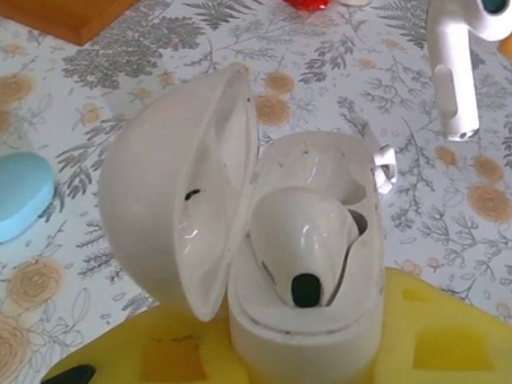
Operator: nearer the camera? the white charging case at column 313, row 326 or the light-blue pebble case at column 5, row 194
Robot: The white charging case
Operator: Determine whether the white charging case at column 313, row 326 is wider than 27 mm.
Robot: Yes
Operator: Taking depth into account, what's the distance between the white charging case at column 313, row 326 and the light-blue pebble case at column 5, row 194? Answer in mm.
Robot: ~303 mm
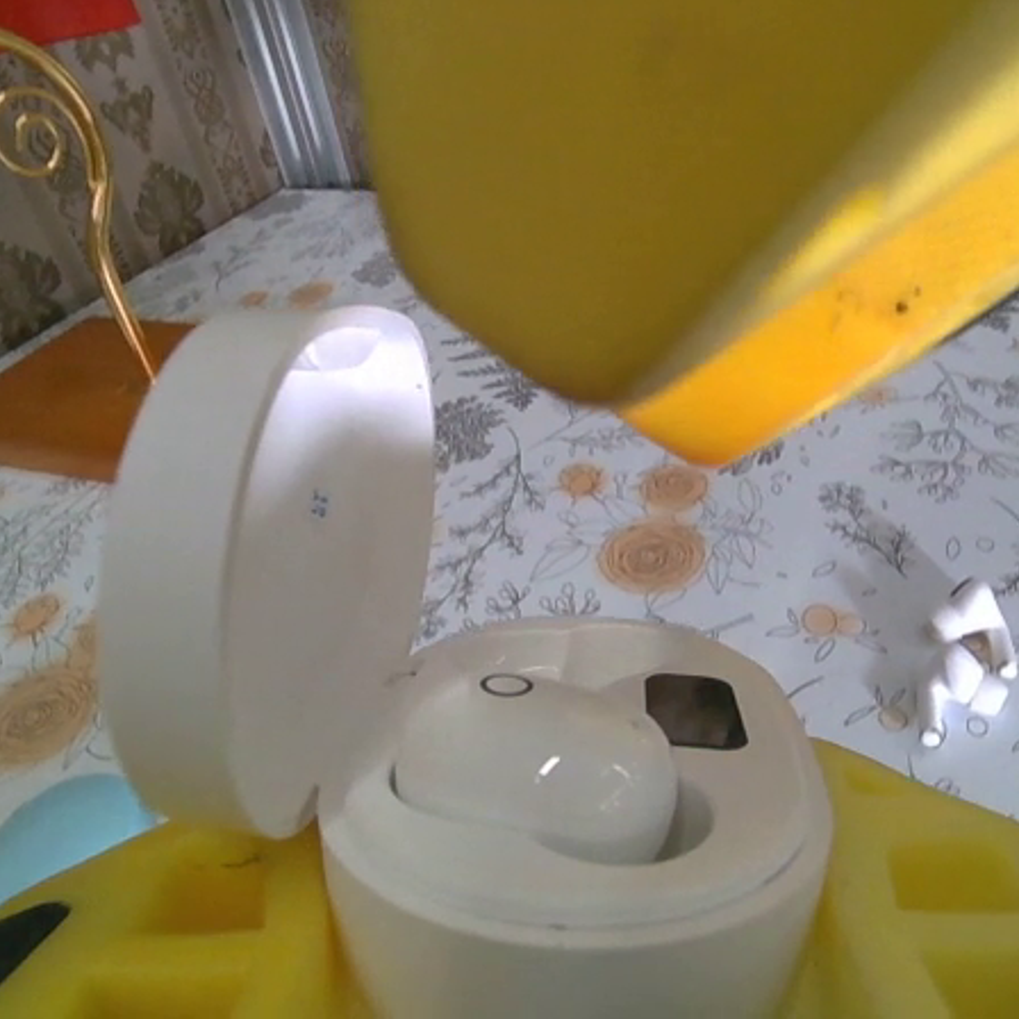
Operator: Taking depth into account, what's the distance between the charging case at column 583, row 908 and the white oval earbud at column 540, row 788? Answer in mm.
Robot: ~10 mm
